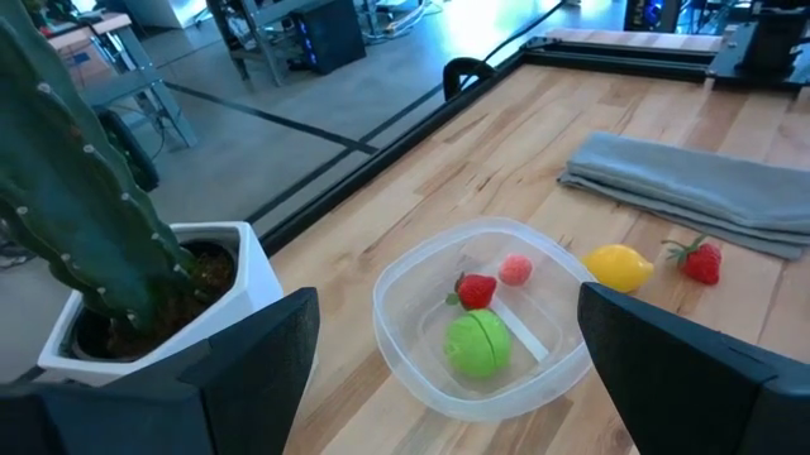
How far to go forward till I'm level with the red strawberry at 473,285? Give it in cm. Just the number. 23.2
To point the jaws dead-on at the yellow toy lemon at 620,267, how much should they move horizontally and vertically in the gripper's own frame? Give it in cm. right: 17.0, down: 9.2
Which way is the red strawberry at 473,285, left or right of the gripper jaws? right
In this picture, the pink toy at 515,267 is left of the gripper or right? right
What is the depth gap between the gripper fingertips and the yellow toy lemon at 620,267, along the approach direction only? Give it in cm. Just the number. 22.1
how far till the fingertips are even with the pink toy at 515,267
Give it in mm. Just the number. 254
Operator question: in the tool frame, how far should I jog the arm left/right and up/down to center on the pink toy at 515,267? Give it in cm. right: 8.9, down: 10.7
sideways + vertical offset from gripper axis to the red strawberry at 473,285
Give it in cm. right: 4.7, down: 11.5
